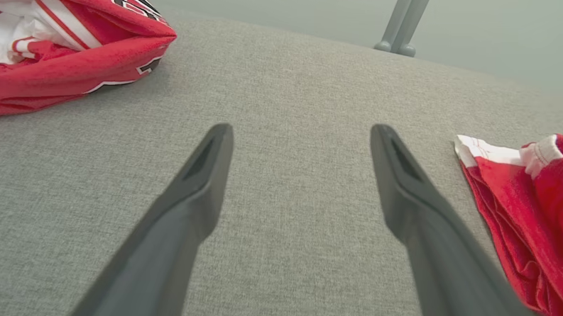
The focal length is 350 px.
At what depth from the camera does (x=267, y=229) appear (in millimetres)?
214

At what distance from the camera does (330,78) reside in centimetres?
33.7

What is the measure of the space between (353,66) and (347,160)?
0.149m

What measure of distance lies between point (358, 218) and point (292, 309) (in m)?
0.071

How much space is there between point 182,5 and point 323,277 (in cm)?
62.6

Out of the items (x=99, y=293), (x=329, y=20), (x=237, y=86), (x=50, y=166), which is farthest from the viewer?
(x=329, y=20)

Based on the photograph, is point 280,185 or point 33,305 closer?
point 33,305

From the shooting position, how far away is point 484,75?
431mm

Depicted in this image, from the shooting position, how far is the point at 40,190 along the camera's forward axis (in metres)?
0.204

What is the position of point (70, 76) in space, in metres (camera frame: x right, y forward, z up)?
(-0.139, 0.225, 0.054)

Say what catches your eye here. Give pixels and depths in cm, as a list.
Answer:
- garment [547,213]: 23.7 cm

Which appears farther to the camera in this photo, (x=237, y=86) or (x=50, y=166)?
(x=237, y=86)

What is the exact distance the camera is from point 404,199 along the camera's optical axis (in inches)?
3.33

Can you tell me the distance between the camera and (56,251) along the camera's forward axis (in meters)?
0.185

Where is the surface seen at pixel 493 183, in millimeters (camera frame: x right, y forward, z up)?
(155, 250, -19)

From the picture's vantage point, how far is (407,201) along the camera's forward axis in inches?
3.30

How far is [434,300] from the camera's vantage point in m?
0.069

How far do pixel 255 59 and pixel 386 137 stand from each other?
0.260m
